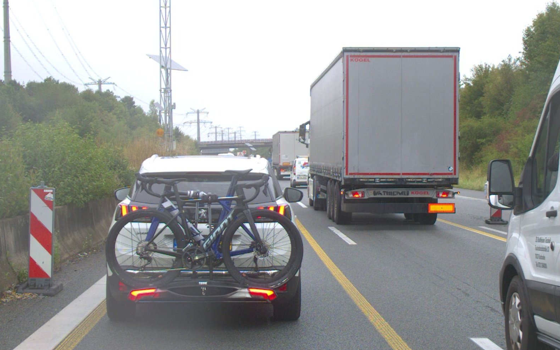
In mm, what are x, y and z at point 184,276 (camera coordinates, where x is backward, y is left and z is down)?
(-9936, 780, 820)

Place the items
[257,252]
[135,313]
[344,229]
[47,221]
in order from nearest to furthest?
[135,313] < [257,252] < [47,221] < [344,229]

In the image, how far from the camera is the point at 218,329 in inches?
401

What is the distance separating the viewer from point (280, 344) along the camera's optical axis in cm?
1016

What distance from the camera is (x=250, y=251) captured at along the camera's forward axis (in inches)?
416

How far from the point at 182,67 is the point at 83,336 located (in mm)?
50907

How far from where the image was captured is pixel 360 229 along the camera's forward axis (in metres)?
26.8

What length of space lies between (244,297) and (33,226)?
6413 mm

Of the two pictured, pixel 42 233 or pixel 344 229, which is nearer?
pixel 42 233

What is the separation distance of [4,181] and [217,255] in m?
5.28

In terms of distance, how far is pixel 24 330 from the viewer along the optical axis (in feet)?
35.5

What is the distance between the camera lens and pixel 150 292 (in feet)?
32.7

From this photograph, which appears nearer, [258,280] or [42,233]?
[258,280]

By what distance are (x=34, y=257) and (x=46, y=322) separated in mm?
2590

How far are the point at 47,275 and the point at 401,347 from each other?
203 inches

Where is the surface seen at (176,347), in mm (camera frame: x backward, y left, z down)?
(-9890, 839, 1390)

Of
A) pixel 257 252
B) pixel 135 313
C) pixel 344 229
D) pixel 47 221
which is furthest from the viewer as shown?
pixel 344 229

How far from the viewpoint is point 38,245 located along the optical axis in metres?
13.4

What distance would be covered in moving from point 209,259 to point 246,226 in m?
0.40

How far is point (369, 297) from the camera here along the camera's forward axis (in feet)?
45.1

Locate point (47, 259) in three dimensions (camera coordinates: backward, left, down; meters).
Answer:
(-13.75, 2.63, 0.94)

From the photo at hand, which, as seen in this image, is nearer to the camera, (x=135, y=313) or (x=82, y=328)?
(x=135, y=313)

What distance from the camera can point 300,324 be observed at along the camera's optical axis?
10.9m
